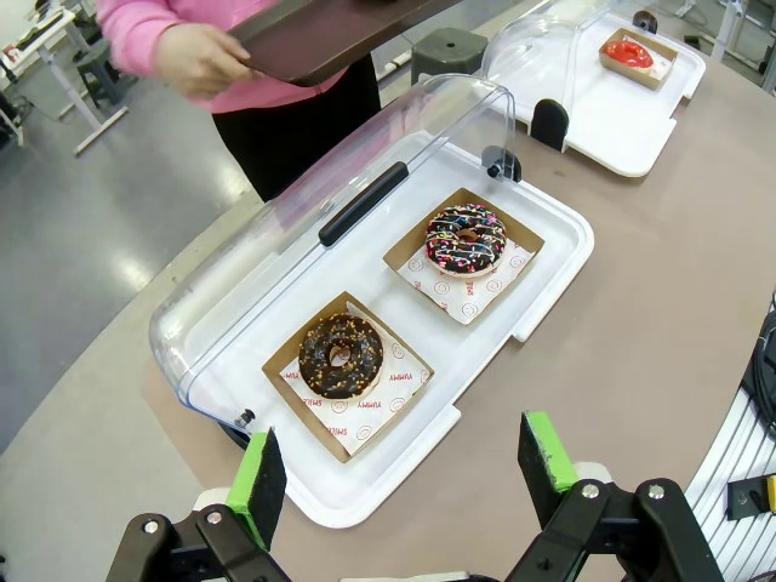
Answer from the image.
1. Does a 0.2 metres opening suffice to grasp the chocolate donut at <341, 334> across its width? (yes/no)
Yes.
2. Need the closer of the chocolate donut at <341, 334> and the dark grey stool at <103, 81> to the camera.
chocolate donut
